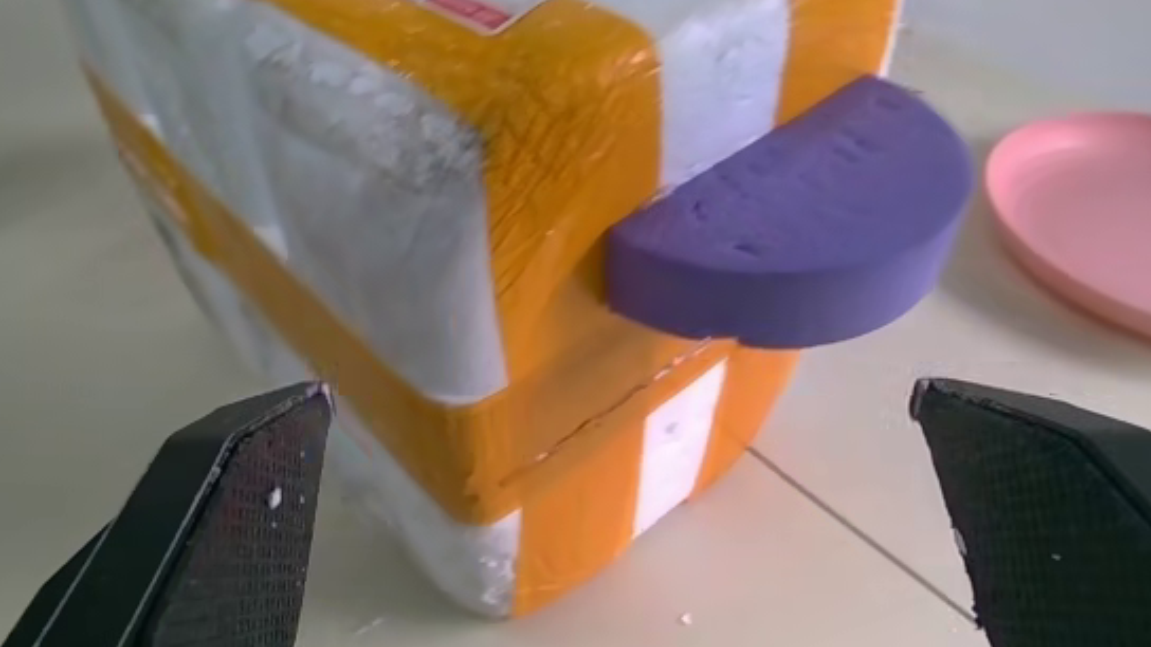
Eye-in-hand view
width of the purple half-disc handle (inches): 1.9
